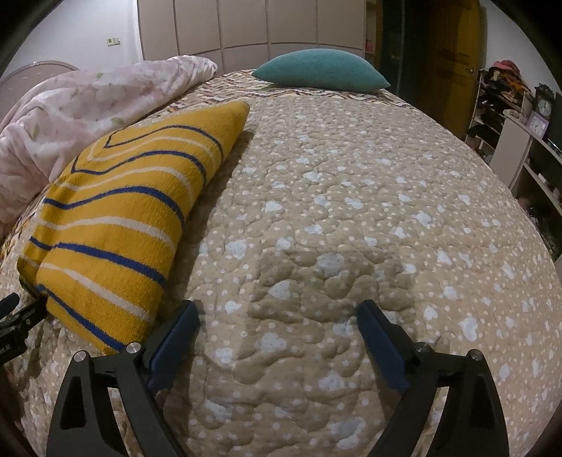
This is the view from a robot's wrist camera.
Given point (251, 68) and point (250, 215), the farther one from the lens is point (251, 68).
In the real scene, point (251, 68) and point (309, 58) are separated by 136 centimeters, point to point.
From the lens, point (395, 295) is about 11 centimeters away.
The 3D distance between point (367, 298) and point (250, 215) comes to 9 centimeters.
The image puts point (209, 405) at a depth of 7 centimeters.
